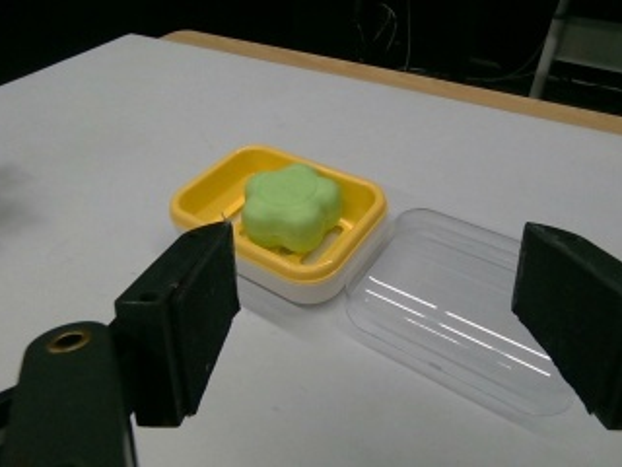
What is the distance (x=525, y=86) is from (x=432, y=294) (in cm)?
178.0

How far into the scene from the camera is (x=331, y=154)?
14.66 inches

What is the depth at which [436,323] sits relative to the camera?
0.784 feet

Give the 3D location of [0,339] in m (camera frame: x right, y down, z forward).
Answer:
(-0.183, 0.063, 0.262)

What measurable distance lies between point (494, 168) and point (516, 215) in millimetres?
58

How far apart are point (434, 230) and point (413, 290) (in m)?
0.056

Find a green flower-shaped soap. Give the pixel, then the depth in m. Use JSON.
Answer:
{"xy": [292, 207], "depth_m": 0.256}

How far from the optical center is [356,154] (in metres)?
0.369

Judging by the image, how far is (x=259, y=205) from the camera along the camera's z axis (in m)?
0.260

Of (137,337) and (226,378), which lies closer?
(137,337)

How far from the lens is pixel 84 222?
334 mm

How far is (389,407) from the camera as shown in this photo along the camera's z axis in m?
0.208

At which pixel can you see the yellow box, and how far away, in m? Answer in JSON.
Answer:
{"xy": [356, 242], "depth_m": 0.248}

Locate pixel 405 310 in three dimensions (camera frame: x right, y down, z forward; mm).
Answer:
(56, 46, 248)

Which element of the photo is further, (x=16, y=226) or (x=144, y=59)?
(x=144, y=59)

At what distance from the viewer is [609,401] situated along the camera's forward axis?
6.8 cm

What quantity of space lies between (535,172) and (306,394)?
25.5cm

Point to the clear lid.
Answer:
(457, 312)

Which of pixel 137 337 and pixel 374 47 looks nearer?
pixel 137 337

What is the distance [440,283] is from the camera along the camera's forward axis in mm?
260
